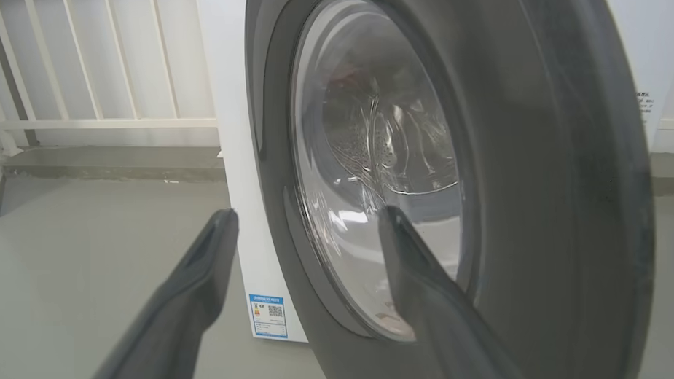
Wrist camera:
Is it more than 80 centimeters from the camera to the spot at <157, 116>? Yep.
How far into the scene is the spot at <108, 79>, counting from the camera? 129 centimeters.
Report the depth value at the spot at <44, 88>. 128 centimeters.
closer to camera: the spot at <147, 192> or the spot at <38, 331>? The spot at <38, 331>.
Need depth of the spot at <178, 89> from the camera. 128 centimeters.
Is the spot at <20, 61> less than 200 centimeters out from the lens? Yep.
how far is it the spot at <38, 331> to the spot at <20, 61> 115 centimeters.
